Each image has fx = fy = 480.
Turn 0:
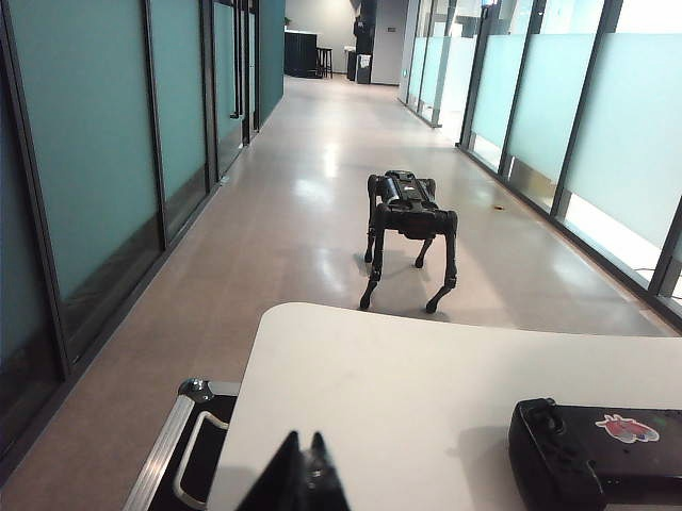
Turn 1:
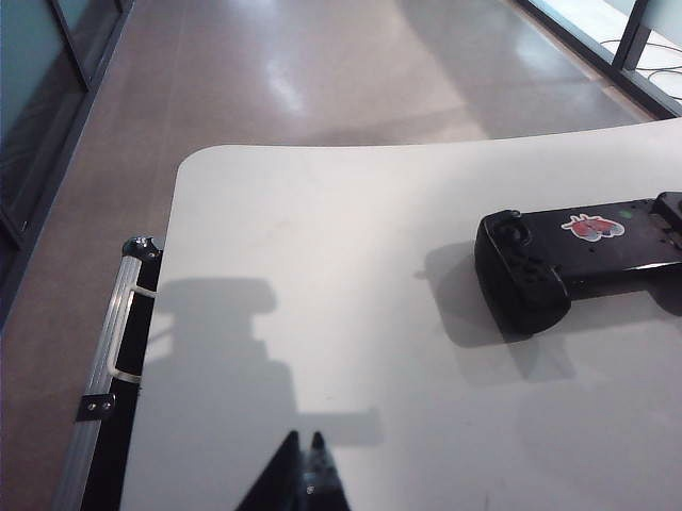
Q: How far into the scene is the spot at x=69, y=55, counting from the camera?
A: 1.96 metres
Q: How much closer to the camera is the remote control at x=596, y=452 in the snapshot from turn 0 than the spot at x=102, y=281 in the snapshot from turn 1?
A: 0.98 metres
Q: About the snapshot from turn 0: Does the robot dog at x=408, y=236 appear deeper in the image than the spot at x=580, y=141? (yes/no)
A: no
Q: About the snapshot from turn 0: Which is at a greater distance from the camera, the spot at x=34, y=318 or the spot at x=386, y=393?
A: the spot at x=34, y=318
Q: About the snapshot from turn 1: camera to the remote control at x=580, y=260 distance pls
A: 0.38 metres
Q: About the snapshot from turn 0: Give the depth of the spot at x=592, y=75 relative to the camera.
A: 3.01 metres
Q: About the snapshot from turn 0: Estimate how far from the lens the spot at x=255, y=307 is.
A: 2.02 metres
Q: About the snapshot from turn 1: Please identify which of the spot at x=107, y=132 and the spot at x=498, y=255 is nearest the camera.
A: the spot at x=498, y=255
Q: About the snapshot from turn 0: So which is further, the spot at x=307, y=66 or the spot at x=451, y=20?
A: the spot at x=307, y=66
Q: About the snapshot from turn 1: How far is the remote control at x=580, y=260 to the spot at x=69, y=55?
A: 2.21 metres
